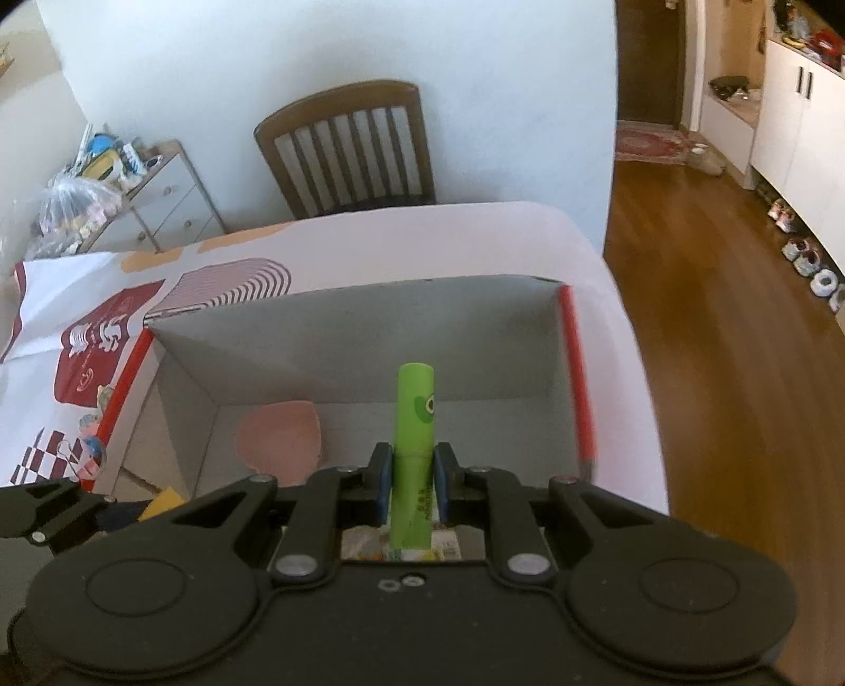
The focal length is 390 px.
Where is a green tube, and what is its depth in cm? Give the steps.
Location: (415, 449)
Edges: (409, 550), (414, 362)
Apparent size = √((414 - 409)² + (550 - 362)²) = 188 px
Actual size ≈ 6.5 cm
Depth = focal length × actual size / apparent size = 390 × 6.5 / 188 = 13.5 cm
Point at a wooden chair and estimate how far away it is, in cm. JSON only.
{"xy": [349, 148], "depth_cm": 97.5}
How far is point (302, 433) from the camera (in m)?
0.258
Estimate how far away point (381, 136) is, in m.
0.944
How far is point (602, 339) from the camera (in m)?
0.280
